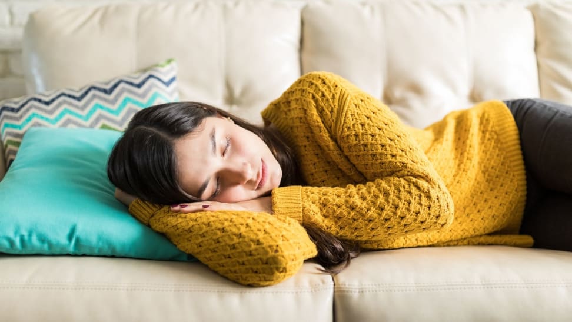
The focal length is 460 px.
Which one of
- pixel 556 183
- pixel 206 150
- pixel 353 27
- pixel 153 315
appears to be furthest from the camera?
pixel 353 27

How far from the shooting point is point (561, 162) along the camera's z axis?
3.67 feet

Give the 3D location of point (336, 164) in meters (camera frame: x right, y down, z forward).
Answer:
(0.13, 0.01, 1.14)

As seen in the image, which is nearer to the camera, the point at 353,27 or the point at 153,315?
the point at 153,315

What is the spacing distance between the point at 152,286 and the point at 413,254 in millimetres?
561

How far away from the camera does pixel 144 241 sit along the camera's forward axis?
38.4 inches

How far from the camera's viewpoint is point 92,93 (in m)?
1.38

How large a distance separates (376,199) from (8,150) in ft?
3.39

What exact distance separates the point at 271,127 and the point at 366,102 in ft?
0.90

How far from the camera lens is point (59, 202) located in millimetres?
1001

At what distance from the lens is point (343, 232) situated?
1.01m

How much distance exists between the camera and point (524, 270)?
91 cm

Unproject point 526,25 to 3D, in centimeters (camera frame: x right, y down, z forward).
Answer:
(86, -49, 164)

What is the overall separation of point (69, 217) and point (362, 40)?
1.08 m

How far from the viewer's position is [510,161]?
121 centimetres

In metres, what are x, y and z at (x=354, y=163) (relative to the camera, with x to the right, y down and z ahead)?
(0.16, 0.01, 1.08)

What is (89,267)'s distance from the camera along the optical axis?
0.91 metres

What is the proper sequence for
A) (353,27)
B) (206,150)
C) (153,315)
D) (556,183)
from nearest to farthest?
(153,315) → (206,150) → (556,183) → (353,27)

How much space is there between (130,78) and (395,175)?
881 mm

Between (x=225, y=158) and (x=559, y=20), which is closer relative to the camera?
(x=225, y=158)

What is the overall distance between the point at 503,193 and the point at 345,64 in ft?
2.19

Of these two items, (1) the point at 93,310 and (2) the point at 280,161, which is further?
(2) the point at 280,161

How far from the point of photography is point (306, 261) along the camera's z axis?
1.00 metres
